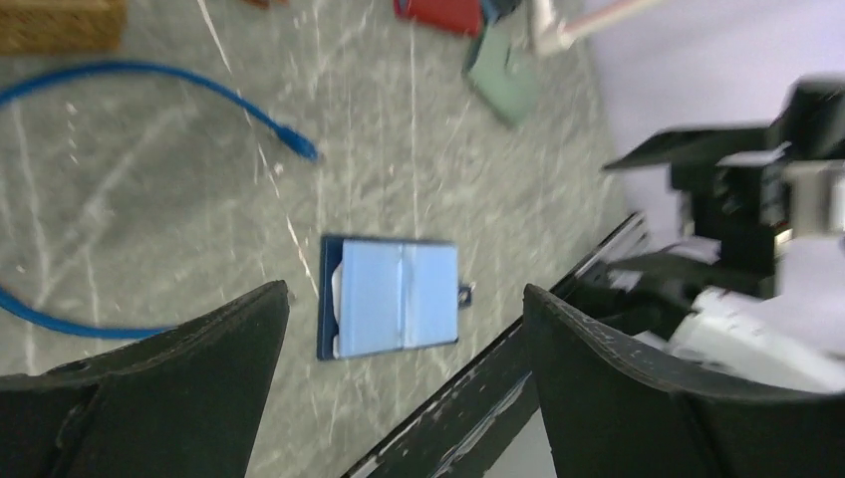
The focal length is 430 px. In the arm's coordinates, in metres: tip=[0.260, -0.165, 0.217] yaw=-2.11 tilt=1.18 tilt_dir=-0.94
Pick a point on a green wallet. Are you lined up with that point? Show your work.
Green wallet: at (500, 74)
Where the gripper would land if lowered vertically: (213, 293)
Offset right in the image ~ 0.285 m
Offset up in the image ~ 0.257 m
Image right, in the arm's axes = (cos(yaw), sin(yaw)) = (cos(-2.11), sin(-2.11)) = (-0.513, -0.858)
Image up, in the arm's axes = (-sin(yaw), cos(yaw)) = (0.858, -0.513)
Move = offset right * image right + offset up * image up = 0.285 * (-0.513, -0.858) + 0.257 * (0.858, -0.513) = (0.074, -0.376) m
Goal = tip + move = (0.260, -0.165) + (0.074, -0.376) = (0.334, -0.541) m
Distance to move = sqrt(0.074**2 + (-0.376)**2) = 0.383 m
Lined up (within 0.02 m)? 0.383 >= 0.02, so no
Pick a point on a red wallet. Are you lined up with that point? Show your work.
Red wallet: at (461, 19)
Where the gripper would land if lowered vertically: (213, 293)
Offset right in the image ~ 0.214 m
Offset up in the image ~ 0.290 m
Image right, in the arm's axes = (cos(yaw), sin(yaw)) = (cos(-2.11), sin(-2.11)) = (-0.513, -0.858)
Image up, in the arm's axes = (-sin(yaw), cos(yaw)) = (0.858, -0.513)
Move = offset right * image right + offset up * image up = 0.214 * (-0.513, -0.858) + 0.290 * (0.858, -0.513) = (0.139, -0.332) m
Goal = tip + move = (0.260, -0.165) + (0.139, -0.332) = (0.399, -0.497) m
Distance to move = sqrt(0.139**2 + (-0.332)**2) = 0.360 m
Lined up (within 0.02 m)? 0.360 >= 0.02, so no
